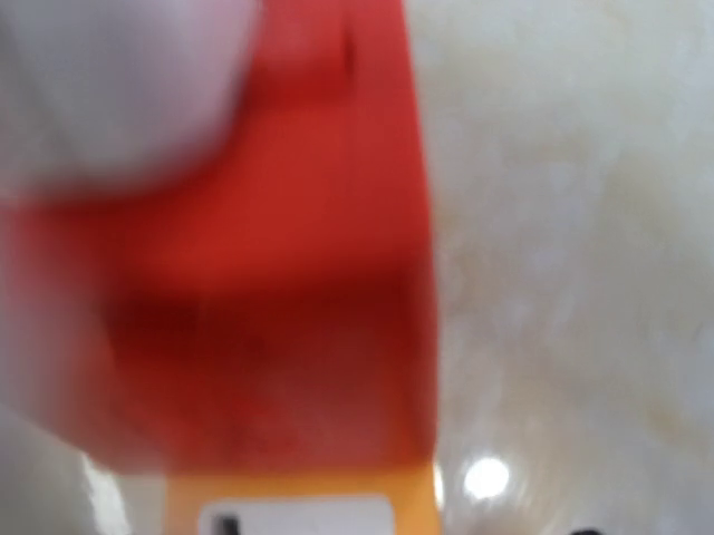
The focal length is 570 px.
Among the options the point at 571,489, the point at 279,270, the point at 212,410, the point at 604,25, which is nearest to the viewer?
the point at 279,270

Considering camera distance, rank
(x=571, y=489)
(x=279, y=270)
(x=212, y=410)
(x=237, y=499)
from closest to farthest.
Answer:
(x=279, y=270)
(x=212, y=410)
(x=237, y=499)
(x=571, y=489)

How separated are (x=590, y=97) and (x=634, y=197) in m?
0.046

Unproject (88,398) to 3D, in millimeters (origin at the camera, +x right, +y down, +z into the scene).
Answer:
(-31, 15, 62)

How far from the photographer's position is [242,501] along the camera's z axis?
0.091m

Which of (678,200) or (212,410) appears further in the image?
(678,200)

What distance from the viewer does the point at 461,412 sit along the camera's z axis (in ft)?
0.421

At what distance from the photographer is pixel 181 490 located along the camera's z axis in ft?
0.304

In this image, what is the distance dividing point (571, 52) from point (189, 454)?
19.1cm

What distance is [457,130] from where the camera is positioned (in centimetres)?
18.0

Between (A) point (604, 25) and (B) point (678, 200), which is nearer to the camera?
(B) point (678, 200)

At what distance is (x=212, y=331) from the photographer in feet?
0.162

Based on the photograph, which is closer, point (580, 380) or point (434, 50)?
point (580, 380)

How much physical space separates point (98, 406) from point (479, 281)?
106 millimetres

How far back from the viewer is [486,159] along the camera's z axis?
17.2 centimetres

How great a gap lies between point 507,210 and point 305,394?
11.5 cm

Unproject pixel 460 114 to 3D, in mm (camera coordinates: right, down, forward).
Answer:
(36, -51, 185)

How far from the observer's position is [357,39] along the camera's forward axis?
6.1cm

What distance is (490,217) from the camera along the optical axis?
15.9 cm

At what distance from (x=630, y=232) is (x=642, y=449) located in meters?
0.062

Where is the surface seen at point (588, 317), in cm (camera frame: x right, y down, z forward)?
(6.0, 1.2, 13.7)

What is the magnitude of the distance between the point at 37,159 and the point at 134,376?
24 millimetres

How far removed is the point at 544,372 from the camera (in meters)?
0.131
